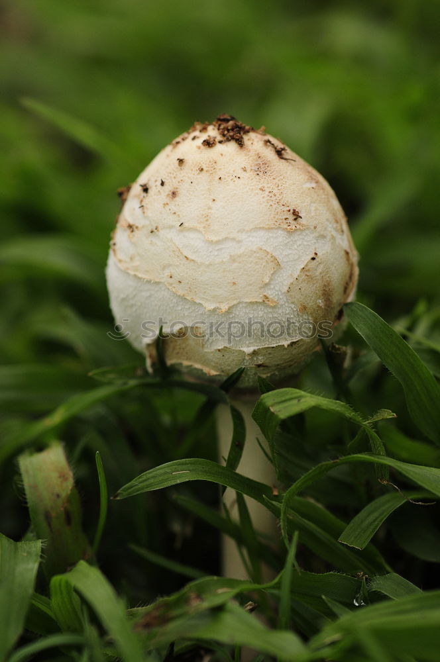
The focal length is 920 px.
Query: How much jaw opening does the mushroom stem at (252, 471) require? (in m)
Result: 0.012
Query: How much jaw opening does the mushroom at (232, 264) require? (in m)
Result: 0.054
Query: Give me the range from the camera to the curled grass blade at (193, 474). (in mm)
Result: 189
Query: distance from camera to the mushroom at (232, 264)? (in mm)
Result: 190
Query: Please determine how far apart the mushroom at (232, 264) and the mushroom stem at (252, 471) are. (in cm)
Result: 5.4
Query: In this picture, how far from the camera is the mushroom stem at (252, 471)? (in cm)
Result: 21.7
